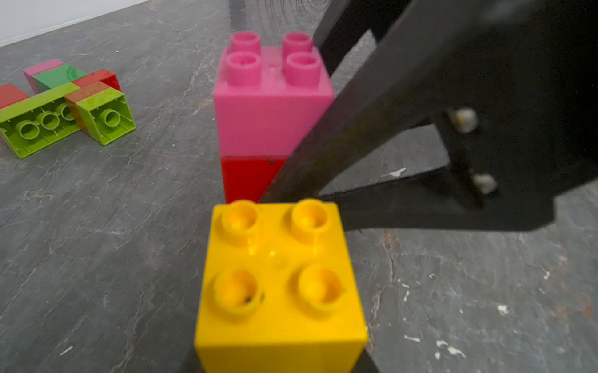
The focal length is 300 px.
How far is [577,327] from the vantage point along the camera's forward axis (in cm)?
16.5

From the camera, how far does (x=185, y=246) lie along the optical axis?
7.09 inches

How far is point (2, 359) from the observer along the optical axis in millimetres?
132

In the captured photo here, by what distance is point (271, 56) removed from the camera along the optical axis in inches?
3.60

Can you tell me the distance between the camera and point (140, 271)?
0.167 metres

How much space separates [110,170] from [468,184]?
0.764ft

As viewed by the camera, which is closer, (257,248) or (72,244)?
(257,248)

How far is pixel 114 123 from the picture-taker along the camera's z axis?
238 millimetres

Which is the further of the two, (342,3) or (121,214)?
(121,214)

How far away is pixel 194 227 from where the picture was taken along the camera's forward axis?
0.621ft

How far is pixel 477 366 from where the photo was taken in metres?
0.149

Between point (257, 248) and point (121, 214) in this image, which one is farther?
point (121, 214)

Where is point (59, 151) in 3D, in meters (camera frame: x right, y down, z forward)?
(-0.197, -0.027, 0.231)

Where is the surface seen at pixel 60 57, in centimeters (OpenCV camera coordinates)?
(-30.2, -15.3, 34.9)

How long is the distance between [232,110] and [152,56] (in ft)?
1.171

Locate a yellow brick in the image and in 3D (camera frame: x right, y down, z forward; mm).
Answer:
(280, 297), at (-4, 21, 62)

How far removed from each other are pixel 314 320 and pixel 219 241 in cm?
2.6
